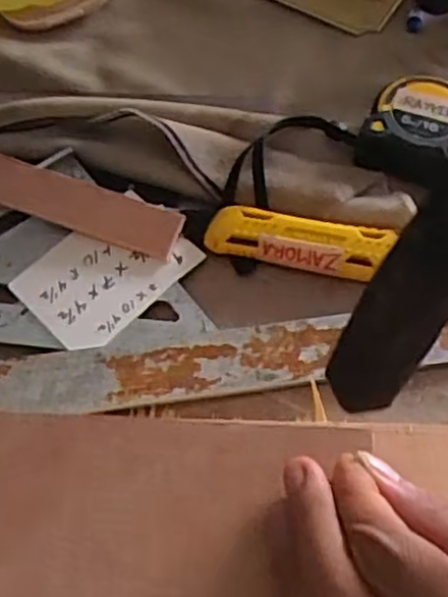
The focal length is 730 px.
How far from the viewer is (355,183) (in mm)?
446

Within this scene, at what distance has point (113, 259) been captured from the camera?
0.434 m

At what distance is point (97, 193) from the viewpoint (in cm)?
44.3

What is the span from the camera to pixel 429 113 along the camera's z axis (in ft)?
1.476

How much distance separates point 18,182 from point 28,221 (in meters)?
0.024

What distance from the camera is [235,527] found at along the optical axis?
0.241 meters

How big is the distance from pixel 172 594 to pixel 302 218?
252 millimetres

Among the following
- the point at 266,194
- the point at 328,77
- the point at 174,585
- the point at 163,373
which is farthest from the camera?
the point at 328,77

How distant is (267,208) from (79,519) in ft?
0.801

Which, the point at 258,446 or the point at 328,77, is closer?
the point at 258,446

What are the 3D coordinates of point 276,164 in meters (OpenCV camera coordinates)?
(0.033, -0.084, 0.455)

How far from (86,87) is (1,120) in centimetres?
7.9

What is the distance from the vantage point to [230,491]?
24.7 centimetres

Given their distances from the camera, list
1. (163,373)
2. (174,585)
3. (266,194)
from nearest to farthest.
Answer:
1. (174,585)
2. (163,373)
3. (266,194)

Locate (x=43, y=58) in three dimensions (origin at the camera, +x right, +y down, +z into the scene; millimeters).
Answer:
(-130, -173, 522)

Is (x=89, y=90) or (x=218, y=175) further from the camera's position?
(x=89, y=90)

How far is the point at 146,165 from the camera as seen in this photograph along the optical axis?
18.19 inches

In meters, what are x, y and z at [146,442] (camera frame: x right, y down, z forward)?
(-0.027, 0.050, 0.257)

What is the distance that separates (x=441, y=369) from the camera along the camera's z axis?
395 mm

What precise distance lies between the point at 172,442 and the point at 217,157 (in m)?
0.246

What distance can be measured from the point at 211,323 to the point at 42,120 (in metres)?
0.179

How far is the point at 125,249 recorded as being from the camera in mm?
436

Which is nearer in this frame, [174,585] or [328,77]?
[174,585]
